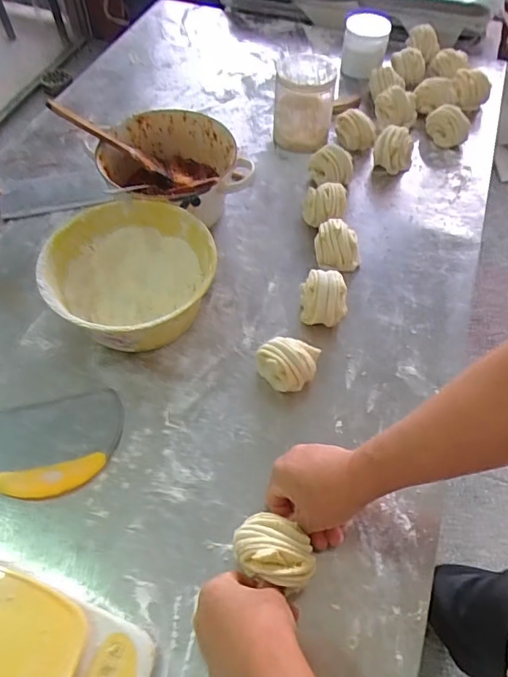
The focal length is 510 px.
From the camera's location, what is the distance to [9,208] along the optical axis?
782 mm

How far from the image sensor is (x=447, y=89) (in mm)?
923

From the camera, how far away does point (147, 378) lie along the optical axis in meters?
0.61

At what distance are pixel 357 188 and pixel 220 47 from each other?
551 millimetres

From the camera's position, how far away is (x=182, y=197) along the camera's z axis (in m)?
0.66

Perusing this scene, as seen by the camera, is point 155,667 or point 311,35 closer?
point 155,667

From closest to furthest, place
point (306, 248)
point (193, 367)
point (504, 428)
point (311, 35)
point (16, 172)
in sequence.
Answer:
1. point (504, 428)
2. point (193, 367)
3. point (306, 248)
4. point (16, 172)
5. point (311, 35)

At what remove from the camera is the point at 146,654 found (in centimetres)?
44.6

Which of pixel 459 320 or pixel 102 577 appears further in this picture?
pixel 459 320

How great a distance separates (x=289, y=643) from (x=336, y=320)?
14.66 inches

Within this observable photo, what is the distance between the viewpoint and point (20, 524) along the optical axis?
0.52 m

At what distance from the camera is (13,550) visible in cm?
50.3

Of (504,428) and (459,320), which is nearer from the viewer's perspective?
(504,428)

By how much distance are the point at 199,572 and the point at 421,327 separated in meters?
0.40

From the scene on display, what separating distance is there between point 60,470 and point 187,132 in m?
0.54

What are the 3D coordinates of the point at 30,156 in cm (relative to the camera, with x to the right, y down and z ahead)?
(-38.0, -30.9, 85.9)

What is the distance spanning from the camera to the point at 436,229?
76.0 centimetres

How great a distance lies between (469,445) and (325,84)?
630 mm

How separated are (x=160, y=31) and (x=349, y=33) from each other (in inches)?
17.59

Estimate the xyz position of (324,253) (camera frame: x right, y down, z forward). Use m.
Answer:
(0.095, -0.115, 0.684)

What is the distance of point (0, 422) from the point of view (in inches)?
22.97

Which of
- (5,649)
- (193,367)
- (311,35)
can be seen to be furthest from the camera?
(311,35)

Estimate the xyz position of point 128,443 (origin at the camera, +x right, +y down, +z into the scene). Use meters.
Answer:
(-0.140, 0.117, 0.566)
